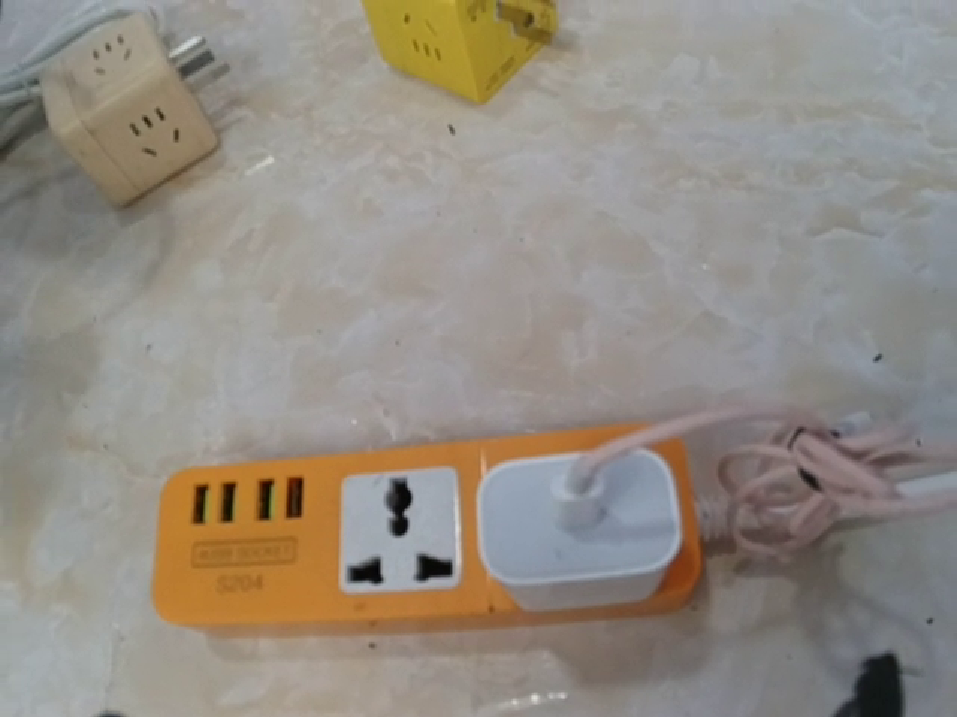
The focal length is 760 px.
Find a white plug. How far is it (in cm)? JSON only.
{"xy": [609, 560], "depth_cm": 15.3}
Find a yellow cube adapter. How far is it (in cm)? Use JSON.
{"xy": [467, 45], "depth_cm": 28.7}
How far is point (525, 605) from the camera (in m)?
0.176
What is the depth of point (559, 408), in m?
0.249
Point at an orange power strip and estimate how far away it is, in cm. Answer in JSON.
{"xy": [250, 534], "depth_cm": 21.6}
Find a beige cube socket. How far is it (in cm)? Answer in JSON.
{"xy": [124, 112], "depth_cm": 29.4}
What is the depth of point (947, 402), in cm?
22.3
